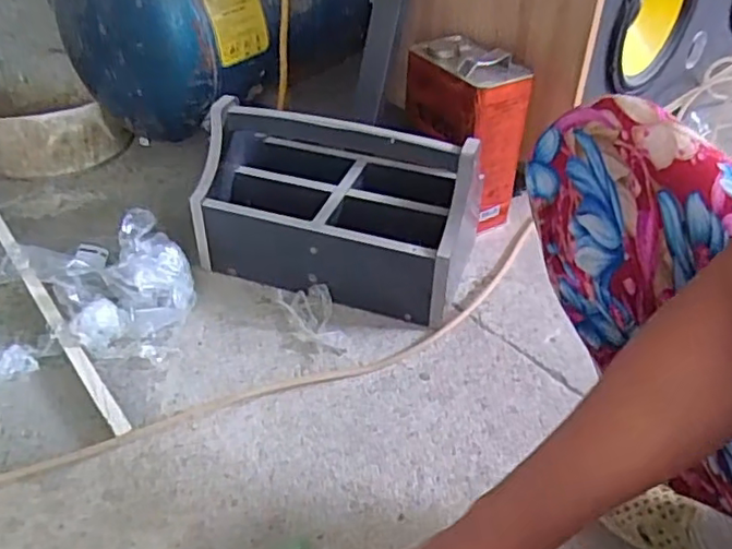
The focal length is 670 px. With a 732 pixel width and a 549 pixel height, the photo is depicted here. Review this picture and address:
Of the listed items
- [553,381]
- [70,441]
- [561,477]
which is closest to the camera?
[561,477]

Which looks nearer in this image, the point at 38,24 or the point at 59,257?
the point at 59,257

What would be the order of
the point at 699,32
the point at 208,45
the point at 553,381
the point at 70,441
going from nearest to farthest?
the point at 70,441
the point at 553,381
the point at 208,45
the point at 699,32

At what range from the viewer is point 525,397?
0.763 metres

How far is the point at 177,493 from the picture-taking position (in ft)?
2.167

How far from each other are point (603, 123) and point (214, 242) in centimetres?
56.8

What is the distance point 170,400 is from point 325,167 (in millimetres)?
374

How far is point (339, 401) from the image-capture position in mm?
756

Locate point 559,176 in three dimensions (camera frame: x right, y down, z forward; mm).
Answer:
(136, -69, 472)

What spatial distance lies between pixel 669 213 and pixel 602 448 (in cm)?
16.4

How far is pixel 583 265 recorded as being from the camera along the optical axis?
463 mm

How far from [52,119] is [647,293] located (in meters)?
0.884

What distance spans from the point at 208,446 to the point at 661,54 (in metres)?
0.839

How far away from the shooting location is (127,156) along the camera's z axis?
43.46 inches

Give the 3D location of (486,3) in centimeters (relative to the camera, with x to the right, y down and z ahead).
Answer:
(16.3, -36.7, 90.2)

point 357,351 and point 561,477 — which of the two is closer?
point 561,477

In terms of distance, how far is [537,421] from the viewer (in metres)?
0.735

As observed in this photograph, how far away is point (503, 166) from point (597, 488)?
24.88 inches

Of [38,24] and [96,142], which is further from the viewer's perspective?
[38,24]

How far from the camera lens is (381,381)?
0.778 m

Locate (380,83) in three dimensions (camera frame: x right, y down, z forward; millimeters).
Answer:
(22, -290, 1012)

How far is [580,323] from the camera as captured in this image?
502 millimetres

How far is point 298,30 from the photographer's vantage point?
38.98 inches
